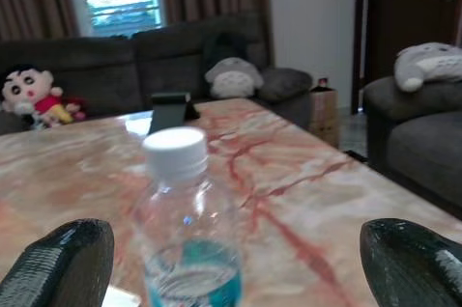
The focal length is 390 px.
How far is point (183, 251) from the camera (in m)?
0.189
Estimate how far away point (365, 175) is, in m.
0.442
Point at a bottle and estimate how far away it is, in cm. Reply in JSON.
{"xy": [184, 216], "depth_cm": 18.4}
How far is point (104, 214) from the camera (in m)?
0.426
